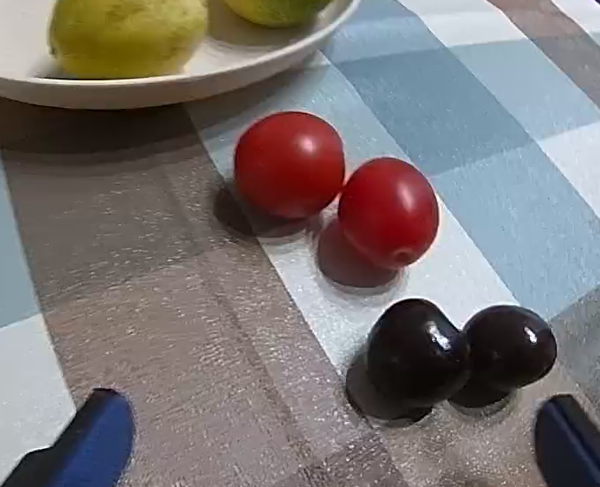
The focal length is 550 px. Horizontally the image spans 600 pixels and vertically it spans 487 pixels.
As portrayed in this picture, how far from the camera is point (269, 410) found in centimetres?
13.0

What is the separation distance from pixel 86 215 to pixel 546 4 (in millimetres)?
303

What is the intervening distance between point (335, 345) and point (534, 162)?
122 millimetres

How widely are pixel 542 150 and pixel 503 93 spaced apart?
1.39 inches

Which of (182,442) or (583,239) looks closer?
(182,442)

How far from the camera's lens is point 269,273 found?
0.498 ft

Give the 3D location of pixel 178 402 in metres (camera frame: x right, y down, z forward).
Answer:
(-0.030, 0.039, 0.127)

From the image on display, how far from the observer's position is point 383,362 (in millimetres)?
127

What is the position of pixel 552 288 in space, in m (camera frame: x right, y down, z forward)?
(0.085, 0.015, 0.170)

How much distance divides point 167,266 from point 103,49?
0.066m

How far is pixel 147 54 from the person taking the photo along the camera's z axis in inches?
5.86

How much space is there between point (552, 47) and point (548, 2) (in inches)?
2.51

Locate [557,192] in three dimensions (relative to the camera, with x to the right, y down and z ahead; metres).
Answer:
(0.102, -0.021, 0.198)

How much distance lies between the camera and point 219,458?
4.76 inches

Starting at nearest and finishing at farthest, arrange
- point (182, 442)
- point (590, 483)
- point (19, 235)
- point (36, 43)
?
point (590, 483) → point (182, 442) → point (19, 235) → point (36, 43)

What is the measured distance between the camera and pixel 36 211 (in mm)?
147

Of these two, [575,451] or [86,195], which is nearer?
[575,451]

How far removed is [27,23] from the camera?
0.188 meters

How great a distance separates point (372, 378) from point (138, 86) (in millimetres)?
102

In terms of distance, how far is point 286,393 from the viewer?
5.26 inches

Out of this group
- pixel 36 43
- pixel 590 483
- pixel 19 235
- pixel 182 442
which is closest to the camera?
pixel 590 483

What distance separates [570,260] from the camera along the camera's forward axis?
17.9 cm

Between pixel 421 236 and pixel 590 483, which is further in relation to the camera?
pixel 421 236
